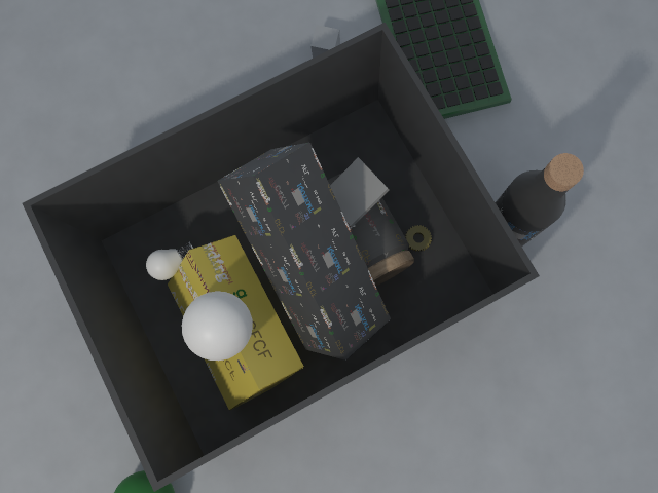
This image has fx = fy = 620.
[request] How far does the block @ (324, 39) lie from the point of view of this shot?
[A] 19.6 in
[B] 30.9 in
[C] 12.4 in
[reply] B
[request] How far does the box @ (267, 335) lie from the point of view of this shot?
[A] 13.4 in
[B] 25.7 in
[C] 7.0 in
[reply] B
[request] How far does the spot at (141, 279) lie from the point of view of this shot?
[A] 43.0 in
[B] 30.1 in
[reply] B
[request] How far does the bottle @ (539, 196) lie from the point of view of this shot?
[A] 10.3 in
[B] 22.7 in
[reply] B
[request] How far does the gear @ (418, 231) lie from the point of view of this shot?
[A] 29.6 in
[B] 61.5 in
[C] 14.3 in
[reply] A
[request] How far does the spot at (429, 13) lie from the point of view of this shot?
[A] 17.2 in
[B] 31.5 in
[C] 9.4 in
[D] 57.8 in
[reply] B
[request] Please report the distance between the lens and the spot at (523, 277).
[A] 45.0 in
[B] 22.7 in
[C] 11.4 in
[reply] B
[request] Who's closer to the camera, the spot at (521, 108) or the spot at (134, 433)?
[A] the spot at (134, 433)
[B] the spot at (521, 108)
[reply] A
